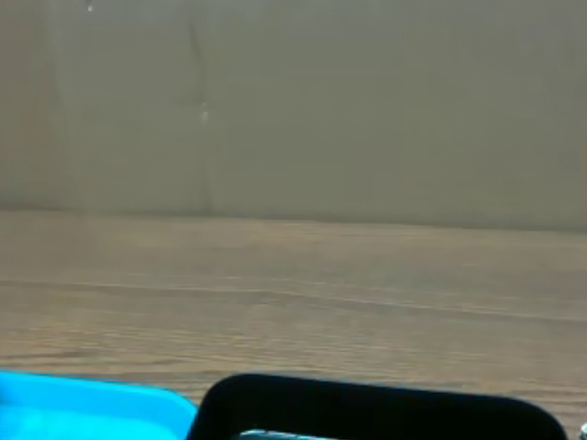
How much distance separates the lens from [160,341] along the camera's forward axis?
1.447 feet

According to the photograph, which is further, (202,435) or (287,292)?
(287,292)

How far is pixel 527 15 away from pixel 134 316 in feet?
1.394

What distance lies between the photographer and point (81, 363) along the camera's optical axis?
0.416 meters

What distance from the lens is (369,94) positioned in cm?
57.9

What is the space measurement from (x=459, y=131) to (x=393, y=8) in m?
0.133

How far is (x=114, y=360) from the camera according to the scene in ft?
1.378

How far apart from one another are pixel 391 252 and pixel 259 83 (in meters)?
0.209

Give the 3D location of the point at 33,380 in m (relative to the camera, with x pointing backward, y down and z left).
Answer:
(-0.373, 0.103, 0.166)

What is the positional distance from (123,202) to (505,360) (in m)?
0.437

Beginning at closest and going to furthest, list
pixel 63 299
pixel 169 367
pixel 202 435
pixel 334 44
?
pixel 202 435
pixel 169 367
pixel 63 299
pixel 334 44

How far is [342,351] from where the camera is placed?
0.426 meters

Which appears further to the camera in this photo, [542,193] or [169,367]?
[542,193]

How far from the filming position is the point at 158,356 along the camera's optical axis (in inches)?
16.69

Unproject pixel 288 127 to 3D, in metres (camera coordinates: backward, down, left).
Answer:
(-0.604, -0.093, 0.005)

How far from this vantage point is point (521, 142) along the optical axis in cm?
57.9

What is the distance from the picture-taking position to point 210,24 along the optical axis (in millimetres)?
570

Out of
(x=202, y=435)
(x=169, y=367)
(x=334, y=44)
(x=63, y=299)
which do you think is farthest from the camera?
(x=334, y=44)

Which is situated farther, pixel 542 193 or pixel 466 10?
pixel 542 193

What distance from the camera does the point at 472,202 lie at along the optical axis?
2.011 feet

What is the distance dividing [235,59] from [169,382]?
324mm

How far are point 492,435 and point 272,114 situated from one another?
1.250 ft

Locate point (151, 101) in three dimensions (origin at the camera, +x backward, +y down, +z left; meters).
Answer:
(-0.609, -0.121, 0.146)
